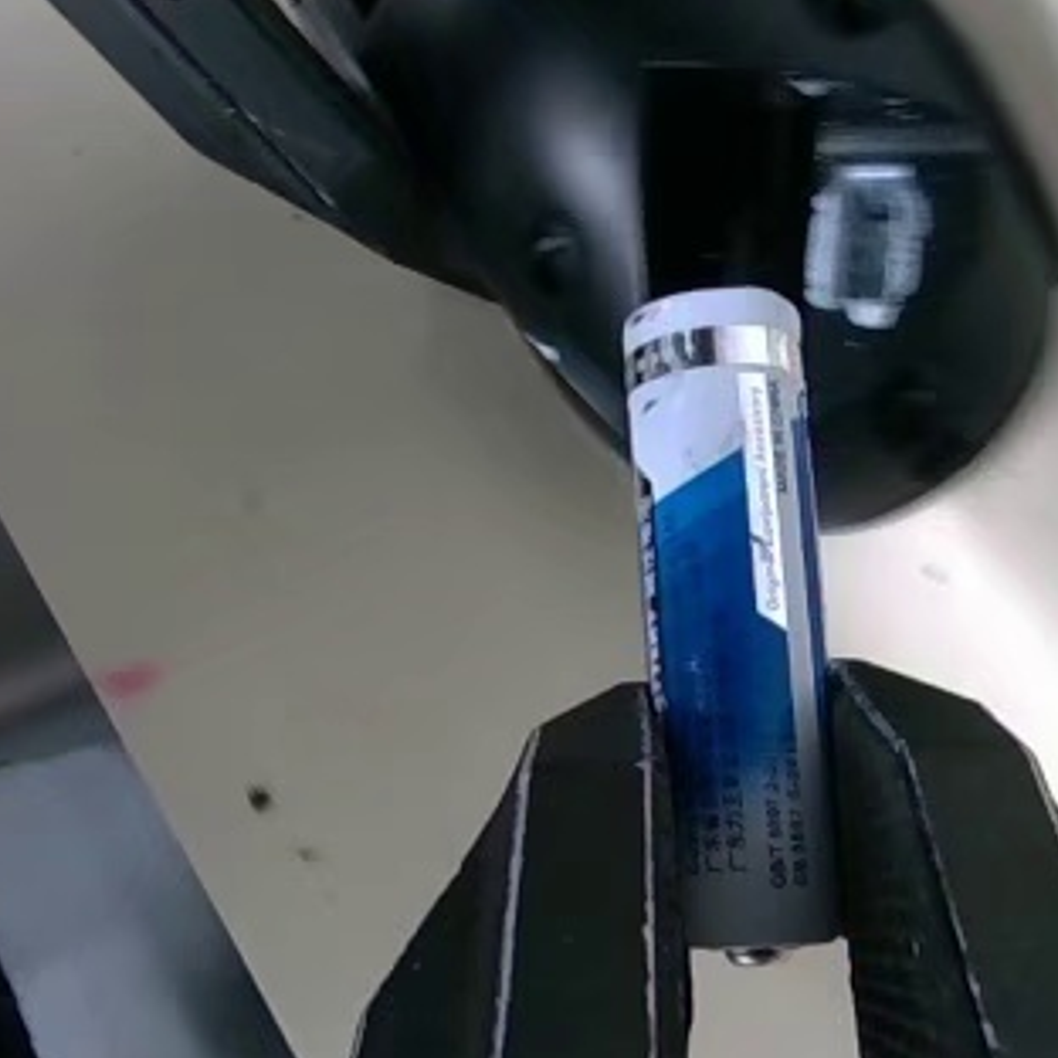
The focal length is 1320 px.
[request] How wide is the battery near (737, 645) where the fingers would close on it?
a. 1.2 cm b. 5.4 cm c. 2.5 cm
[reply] a
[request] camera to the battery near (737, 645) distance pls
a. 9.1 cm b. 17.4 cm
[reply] a
